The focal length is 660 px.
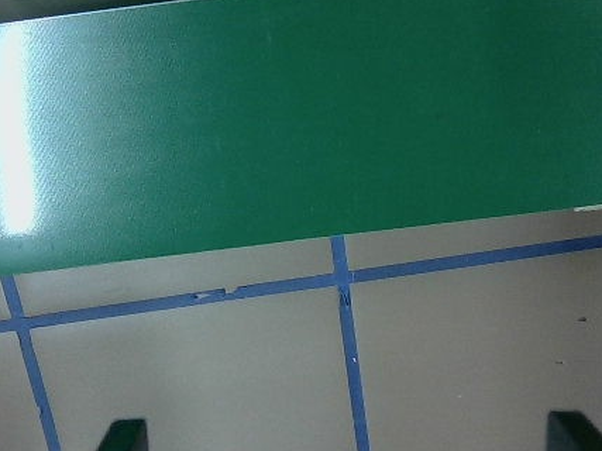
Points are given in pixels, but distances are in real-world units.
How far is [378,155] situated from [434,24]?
81 millimetres

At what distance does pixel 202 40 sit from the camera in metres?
0.369

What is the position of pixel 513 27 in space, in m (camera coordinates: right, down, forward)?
(0.121, -0.112, 0.368)

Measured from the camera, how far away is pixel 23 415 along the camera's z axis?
0.521m

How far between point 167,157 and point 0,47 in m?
0.112

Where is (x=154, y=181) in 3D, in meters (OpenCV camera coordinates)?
(-0.088, -0.027, 0.392)

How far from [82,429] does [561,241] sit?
15.56 inches

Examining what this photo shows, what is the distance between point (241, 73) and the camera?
37.5 centimetres

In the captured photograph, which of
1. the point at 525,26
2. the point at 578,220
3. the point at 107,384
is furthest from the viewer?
the point at 107,384

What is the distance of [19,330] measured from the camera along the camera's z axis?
498 mm

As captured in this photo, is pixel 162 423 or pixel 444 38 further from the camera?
pixel 162 423

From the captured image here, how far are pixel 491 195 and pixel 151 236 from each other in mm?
207

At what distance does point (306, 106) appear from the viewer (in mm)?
380

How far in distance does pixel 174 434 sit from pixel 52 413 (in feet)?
0.316

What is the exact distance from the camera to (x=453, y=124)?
384 millimetres

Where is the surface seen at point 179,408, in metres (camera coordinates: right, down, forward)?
(-0.095, 0.143, 0.521)

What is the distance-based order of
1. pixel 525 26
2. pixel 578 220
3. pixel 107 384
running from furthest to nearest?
1. pixel 107 384
2. pixel 578 220
3. pixel 525 26

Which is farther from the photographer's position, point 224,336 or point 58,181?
point 224,336

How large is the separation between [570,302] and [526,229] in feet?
0.227

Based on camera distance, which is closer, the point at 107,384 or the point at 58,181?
the point at 58,181

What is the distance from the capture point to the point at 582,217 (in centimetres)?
47.5

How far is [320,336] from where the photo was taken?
0.502 m

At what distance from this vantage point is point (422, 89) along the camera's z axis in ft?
1.239
